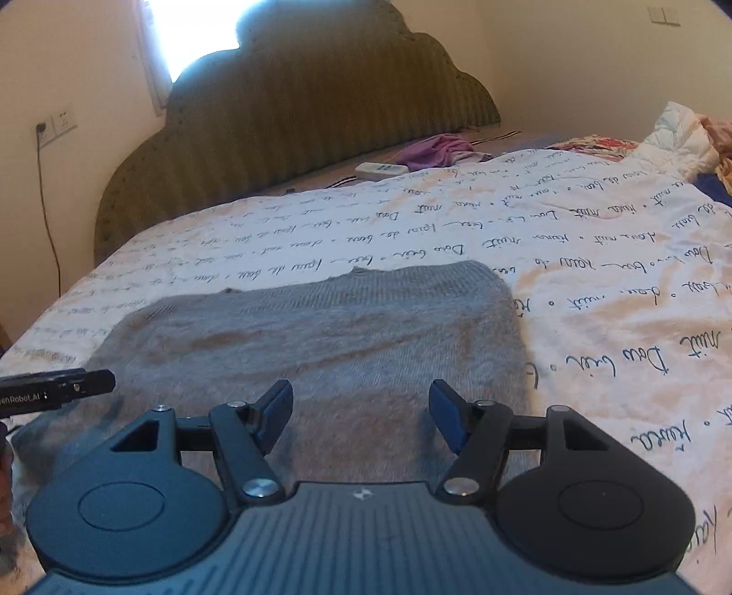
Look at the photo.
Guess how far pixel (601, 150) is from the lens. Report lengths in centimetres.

Maybe 76.0 centimetres.

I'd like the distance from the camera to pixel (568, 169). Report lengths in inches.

Its depth is about 17.5 inches.

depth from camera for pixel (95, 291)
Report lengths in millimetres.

Depth: 523 millimetres.

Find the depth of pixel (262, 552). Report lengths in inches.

The camera is 1.6 inches from pixel (262, 552).

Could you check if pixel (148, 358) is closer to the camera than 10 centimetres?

No.

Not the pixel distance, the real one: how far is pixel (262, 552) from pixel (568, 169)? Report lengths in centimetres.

They're about 59.1 centimetres apart.

